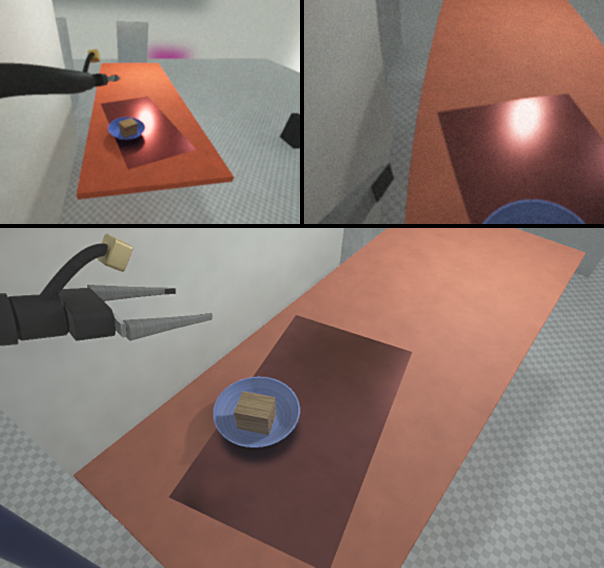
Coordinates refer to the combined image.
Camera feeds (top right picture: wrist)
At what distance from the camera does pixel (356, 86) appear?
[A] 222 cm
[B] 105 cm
B

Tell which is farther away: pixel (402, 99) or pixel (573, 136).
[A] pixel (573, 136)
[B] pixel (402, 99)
B

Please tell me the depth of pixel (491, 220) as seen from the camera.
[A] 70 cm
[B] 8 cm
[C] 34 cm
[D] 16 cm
C

